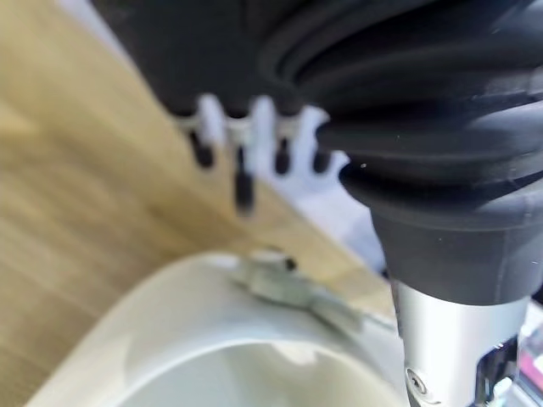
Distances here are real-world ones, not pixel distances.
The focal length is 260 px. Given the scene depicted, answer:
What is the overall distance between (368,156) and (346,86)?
2.0cm

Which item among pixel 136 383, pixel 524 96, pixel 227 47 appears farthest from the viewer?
pixel 136 383

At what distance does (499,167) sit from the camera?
0.061 metres

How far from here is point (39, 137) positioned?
194mm

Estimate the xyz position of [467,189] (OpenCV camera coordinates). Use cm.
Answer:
(4.5, -0.7, 6.3)

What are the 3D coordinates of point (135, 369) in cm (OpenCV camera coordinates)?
(-7.3, 7.7, 13.7)

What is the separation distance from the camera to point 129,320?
191 mm

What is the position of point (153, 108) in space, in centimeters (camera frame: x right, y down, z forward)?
(-10.2, -9.1, 22.0)

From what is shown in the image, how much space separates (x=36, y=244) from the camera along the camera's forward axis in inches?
7.94

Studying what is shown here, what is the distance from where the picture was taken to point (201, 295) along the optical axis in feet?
0.591

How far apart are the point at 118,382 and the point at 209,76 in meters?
0.148

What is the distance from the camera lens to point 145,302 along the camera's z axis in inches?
8.05

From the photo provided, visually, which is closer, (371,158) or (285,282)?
(371,158)

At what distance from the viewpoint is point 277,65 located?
0.071 m

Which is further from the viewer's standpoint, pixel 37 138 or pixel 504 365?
pixel 37 138

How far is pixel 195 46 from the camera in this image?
0.076 metres

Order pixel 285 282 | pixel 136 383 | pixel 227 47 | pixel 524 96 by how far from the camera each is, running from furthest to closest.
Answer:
pixel 285 282
pixel 136 383
pixel 227 47
pixel 524 96

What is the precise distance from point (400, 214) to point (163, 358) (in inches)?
5.26

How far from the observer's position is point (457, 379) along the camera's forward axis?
9.9cm

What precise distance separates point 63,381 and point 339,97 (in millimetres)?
233

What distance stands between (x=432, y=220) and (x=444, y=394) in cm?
8.5

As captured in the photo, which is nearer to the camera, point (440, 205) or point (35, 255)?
point (440, 205)

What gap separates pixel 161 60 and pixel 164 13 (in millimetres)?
19
